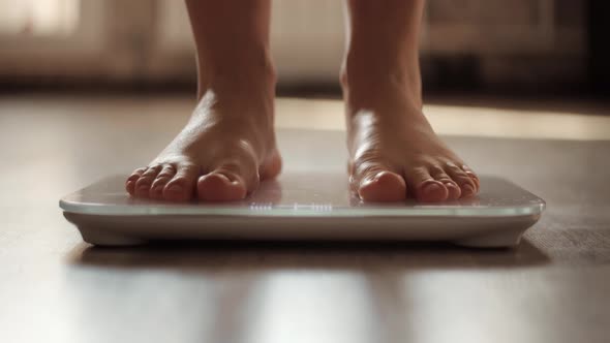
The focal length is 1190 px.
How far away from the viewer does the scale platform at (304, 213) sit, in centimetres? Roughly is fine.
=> ~73cm
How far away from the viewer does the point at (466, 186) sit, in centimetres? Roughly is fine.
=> ~79cm
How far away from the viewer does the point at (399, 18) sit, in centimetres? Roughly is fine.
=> ~91cm
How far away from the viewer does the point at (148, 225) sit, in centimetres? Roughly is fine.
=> ~74cm
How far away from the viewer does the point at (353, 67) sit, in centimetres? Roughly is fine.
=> ~92cm
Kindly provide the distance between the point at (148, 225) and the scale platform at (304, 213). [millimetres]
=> ~97mm
